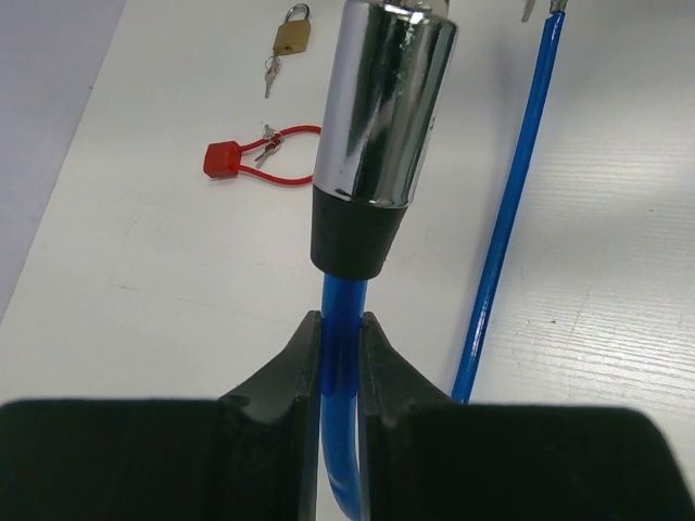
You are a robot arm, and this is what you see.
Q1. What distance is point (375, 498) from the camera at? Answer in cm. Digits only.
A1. 6.4

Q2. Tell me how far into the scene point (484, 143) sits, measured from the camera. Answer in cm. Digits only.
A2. 33.0

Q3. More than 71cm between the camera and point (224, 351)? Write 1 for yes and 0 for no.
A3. 0

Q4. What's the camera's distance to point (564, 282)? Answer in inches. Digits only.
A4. 11.1

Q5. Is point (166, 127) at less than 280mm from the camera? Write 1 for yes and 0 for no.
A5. 0

